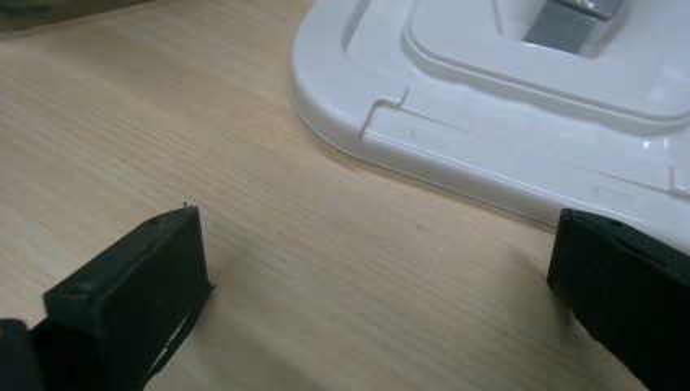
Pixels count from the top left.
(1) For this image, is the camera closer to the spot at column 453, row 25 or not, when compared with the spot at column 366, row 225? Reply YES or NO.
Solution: NO
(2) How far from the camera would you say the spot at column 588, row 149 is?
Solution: 10.7 centimeters
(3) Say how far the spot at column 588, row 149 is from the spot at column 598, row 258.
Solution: 5.0 centimeters
